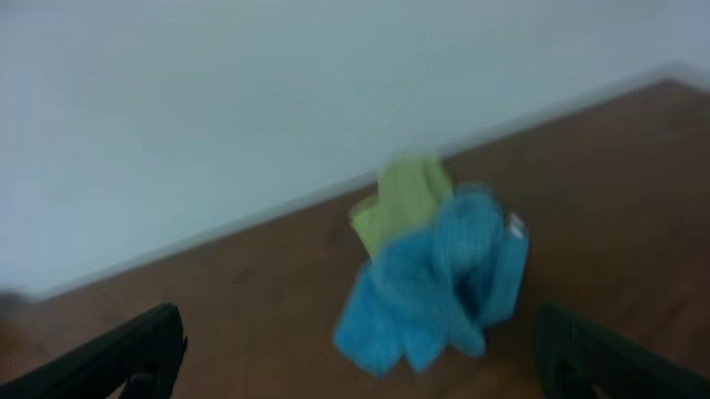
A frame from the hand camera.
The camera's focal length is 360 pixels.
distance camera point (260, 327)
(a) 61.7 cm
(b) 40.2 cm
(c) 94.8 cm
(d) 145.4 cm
b
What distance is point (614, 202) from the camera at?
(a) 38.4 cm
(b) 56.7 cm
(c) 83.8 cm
a
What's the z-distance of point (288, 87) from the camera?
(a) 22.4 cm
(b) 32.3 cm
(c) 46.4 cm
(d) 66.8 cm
c
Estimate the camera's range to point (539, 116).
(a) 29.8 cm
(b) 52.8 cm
b
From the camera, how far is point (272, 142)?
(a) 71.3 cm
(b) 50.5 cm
b
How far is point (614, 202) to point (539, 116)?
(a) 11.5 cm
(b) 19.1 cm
b
